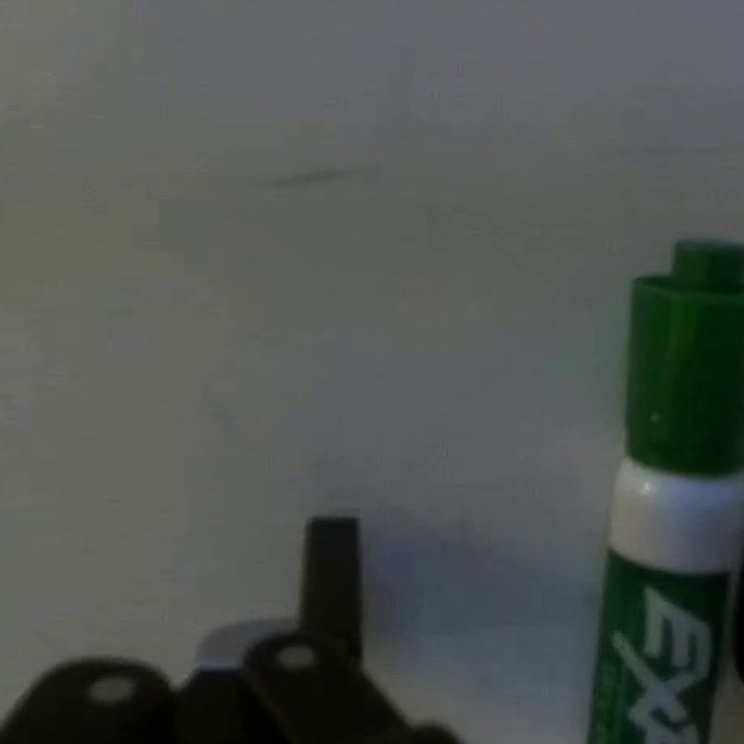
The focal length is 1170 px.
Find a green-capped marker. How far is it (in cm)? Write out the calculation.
Pixel: (676, 530)
Opposite edges: (610, 537), (741, 550)
Size in the image = √((741 − 610)² + (550 − 537)²) = 132 px
Real size ≈ 1.6 cm
Depth = focal length × real size / size in the image = 1170 × 1.6 / 132 = 14.2 cm
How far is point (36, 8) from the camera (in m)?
0.152
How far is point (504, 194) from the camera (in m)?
0.155
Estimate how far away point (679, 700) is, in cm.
15.1
